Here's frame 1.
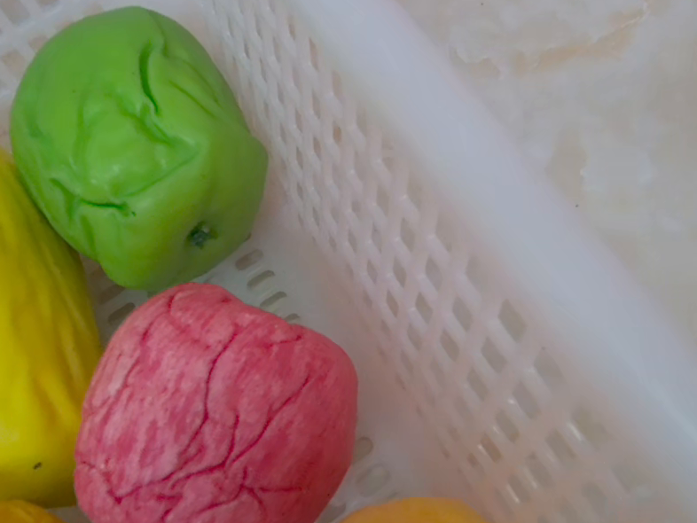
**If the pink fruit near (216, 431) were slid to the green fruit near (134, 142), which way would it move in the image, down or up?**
up

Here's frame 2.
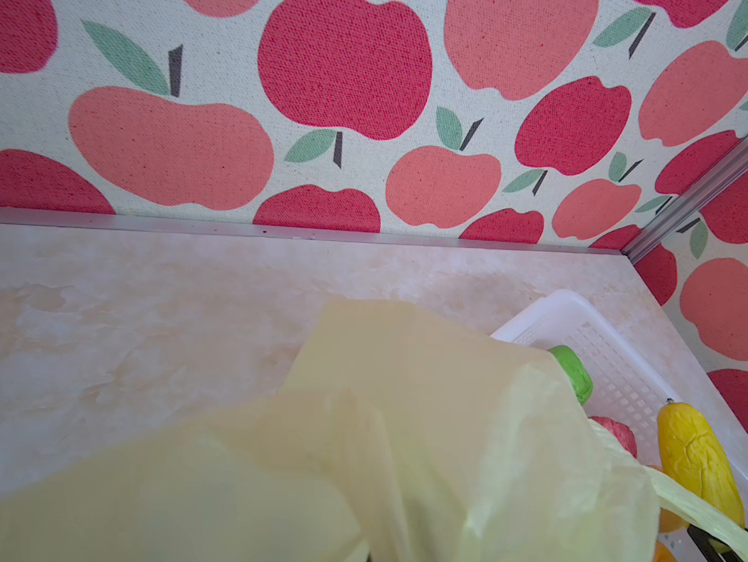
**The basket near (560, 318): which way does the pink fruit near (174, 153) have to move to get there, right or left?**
right

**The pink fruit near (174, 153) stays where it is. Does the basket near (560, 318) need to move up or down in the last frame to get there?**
up

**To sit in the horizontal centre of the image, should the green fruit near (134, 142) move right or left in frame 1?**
right

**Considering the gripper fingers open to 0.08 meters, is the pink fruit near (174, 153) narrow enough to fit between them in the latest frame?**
nope

